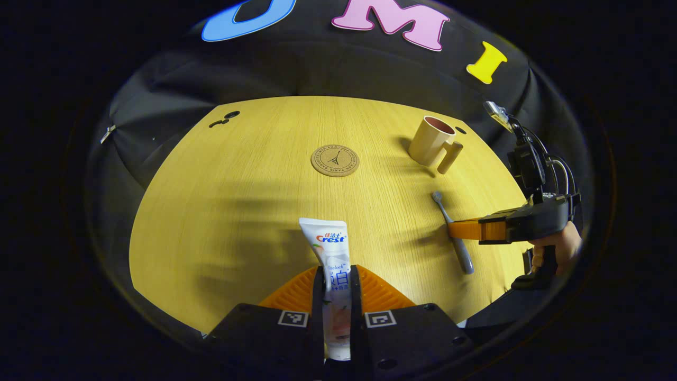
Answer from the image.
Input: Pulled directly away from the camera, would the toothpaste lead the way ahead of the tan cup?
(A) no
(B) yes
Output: A
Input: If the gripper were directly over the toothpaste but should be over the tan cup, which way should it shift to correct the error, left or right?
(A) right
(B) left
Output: A
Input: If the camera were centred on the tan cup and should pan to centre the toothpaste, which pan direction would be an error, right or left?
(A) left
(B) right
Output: B
